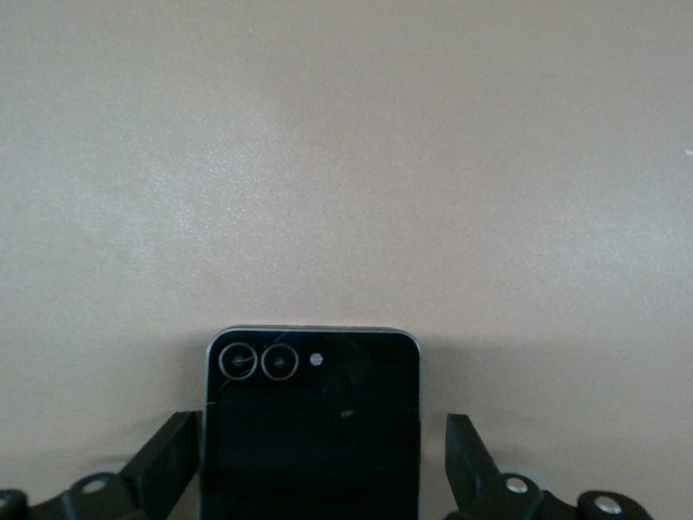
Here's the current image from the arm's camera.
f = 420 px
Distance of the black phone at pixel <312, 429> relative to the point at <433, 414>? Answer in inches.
The distance is about 1.9 in.
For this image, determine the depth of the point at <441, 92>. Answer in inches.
The point at <441, 92> sits about 6.7 in away.
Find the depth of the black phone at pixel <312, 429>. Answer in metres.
Maybe 0.140 m.
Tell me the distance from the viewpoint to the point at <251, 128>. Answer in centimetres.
That's 15.9 cm.
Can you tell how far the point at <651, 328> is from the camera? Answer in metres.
About 0.175 m from the camera.
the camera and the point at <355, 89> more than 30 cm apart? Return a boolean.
False
